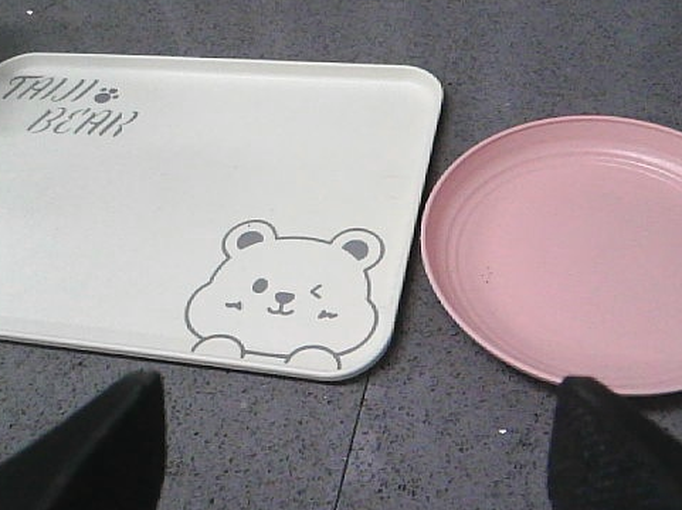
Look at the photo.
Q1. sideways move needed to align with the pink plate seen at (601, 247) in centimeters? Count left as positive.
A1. -14.1

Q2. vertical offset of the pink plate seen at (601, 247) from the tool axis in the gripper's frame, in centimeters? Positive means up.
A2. -7.4

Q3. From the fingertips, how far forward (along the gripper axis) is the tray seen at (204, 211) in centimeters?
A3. 34.2

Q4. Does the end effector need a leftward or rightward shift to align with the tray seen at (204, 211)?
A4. left

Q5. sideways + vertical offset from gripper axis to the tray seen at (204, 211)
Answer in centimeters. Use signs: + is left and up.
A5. (10.1, -7.1)

